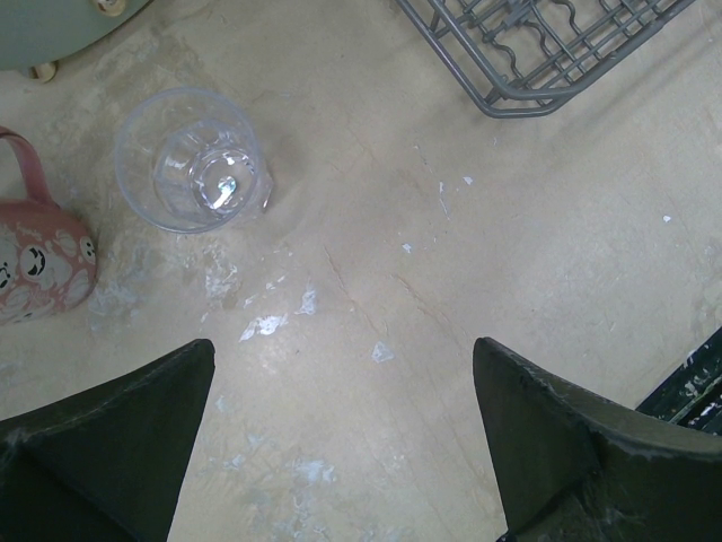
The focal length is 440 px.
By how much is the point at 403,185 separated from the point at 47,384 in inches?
12.67

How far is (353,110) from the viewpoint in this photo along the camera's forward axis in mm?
341

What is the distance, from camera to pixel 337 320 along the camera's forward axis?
0.348 metres

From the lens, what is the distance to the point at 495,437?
12.4 centimetres

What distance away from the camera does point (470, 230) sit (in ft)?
1.139

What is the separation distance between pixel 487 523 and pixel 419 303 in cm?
19.2

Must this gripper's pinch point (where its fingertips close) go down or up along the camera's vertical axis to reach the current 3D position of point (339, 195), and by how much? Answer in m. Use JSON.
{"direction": "up", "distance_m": 0.086}

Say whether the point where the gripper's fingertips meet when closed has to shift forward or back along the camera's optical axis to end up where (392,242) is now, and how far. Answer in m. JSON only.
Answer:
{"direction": "forward", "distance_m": 0.198}

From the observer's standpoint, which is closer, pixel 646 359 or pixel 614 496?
pixel 614 496

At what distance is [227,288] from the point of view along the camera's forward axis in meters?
0.344

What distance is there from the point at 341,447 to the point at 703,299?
12.56 inches

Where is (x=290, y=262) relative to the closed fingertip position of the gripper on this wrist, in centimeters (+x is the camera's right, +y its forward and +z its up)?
(-5.2, 19.6, 3.4)

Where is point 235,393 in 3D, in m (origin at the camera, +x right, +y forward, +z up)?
(-0.104, 0.348, -0.094)

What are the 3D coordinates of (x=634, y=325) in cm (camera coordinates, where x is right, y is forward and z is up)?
(21.8, 35.4, -4.1)

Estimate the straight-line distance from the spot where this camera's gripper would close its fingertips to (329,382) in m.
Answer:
0.211

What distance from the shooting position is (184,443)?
12.3cm

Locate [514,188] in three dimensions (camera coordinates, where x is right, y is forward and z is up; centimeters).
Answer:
(11.7, 34.7, 6.9)

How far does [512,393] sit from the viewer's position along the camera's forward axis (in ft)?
0.363

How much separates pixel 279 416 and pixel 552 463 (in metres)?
0.292

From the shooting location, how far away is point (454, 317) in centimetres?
35.0

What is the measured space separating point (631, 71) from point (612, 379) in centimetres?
24.8

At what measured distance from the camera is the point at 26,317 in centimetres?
28.8

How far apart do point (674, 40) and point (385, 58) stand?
9.09 inches

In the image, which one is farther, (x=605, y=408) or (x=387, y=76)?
(x=387, y=76)
